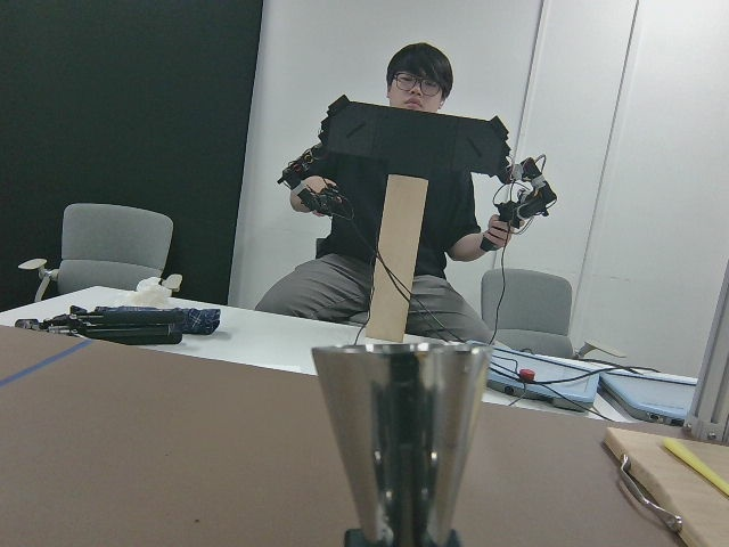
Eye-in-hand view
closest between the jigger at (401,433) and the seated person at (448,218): The jigger.
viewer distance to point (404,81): 1.60 m.
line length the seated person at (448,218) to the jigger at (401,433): 1.55 m.
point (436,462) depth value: 0.16 m.
